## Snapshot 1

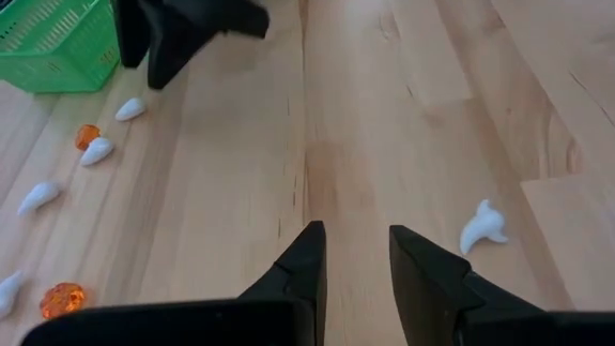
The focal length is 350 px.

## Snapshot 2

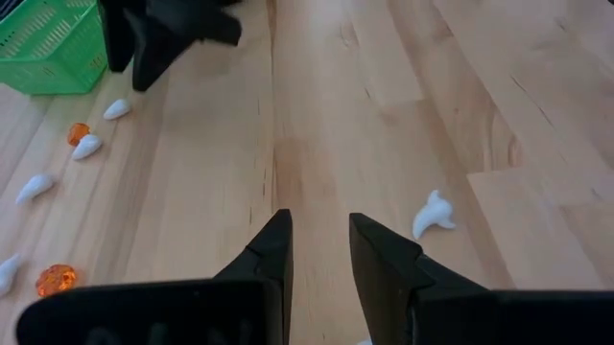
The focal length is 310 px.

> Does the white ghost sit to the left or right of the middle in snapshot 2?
right
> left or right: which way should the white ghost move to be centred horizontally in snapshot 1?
left
